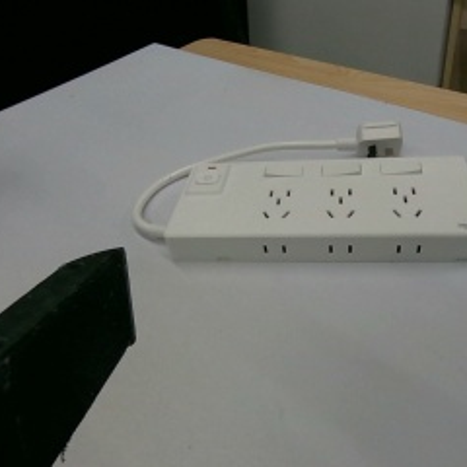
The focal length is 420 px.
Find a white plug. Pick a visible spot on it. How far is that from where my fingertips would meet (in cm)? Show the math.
Where the fingertips would meet: pixel (324, 257), depth ≈ 11.2 cm
White plug: pixel (378, 135), depth ≈ 33.9 cm
Forward = object depth - fingertip depth = 33.9 - 11.2 = 22.7 cm
Right of the fingertips ≈ 6.1 cm
Down from the fingertips ≈ -8.5 cm
Distance = √(forward² + right² + down²) = √(22.7² + 6.1² + (-8.5)²) = 25.0 cm
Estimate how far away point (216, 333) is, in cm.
25.6
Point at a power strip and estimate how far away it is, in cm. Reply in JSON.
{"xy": [370, 209], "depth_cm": 28.6}
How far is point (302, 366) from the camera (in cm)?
23.4
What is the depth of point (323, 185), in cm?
30.9
